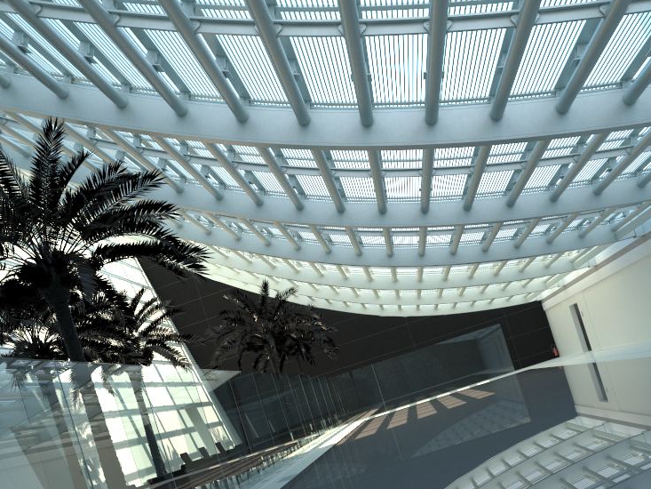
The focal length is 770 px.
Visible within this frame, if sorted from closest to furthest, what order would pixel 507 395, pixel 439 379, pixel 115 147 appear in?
pixel 115 147
pixel 507 395
pixel 439 379

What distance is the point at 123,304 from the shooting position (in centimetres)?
1477

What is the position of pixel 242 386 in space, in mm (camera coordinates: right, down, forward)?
(-2020, 3422, 18628)

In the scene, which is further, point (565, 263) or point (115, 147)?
point (565, 263)

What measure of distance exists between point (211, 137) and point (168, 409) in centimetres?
437

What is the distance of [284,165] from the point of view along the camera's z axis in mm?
15427

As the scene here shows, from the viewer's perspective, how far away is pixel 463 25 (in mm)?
9181

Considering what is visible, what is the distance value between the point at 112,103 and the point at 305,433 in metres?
15.6

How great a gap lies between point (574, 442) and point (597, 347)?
25.9 m

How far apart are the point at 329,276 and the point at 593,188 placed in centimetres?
1414

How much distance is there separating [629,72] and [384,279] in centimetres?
1891

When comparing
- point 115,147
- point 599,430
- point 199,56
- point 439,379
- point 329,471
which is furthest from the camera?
point 439,379

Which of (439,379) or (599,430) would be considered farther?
(439,379)

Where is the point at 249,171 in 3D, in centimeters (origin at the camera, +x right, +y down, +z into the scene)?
(-162, -151, 1705)

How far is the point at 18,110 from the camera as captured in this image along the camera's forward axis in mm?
12902

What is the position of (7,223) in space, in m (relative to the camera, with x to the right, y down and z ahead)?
(-5.07, -0.30, 12.72)

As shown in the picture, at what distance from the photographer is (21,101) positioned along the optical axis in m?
12.8

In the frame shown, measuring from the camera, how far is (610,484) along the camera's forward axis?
547 cm

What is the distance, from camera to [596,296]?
30.7 meters

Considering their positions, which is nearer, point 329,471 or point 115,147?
point 329,471

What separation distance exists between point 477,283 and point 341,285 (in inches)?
205

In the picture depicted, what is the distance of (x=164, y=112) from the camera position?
1255 cm

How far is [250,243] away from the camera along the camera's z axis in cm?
2461
